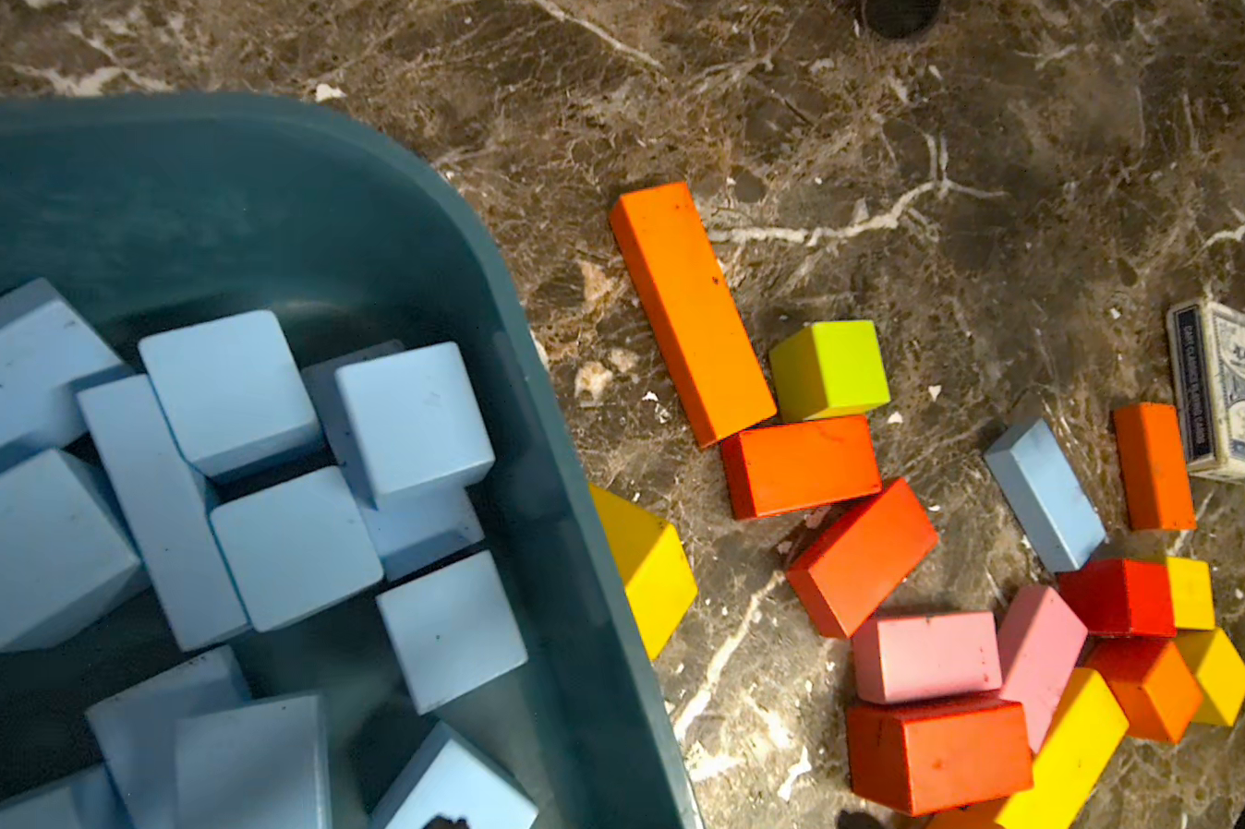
Prompt: Estimate the lime-green cube's real width, not how big it looks in the image. Report lengths in centimetres. A rough figure will do.
Response: 4

Prompt: Work out how far the dark teal tray is from the camera's viewpoint. Report lengths in centimetres. A rough figure will do.
Response: 15

